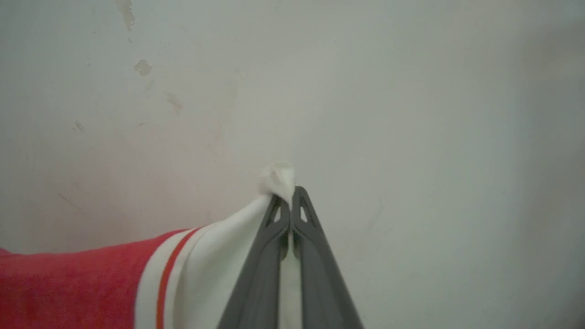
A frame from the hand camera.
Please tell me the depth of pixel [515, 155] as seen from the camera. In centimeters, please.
around 30.2 centimeters
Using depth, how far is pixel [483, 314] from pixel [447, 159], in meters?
around 0.306 meters
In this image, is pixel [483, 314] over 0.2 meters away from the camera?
yes
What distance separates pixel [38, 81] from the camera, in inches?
around 8.6 inches
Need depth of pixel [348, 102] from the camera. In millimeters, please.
around 261 millimeters
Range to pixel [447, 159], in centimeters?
around 29.2 centimeters
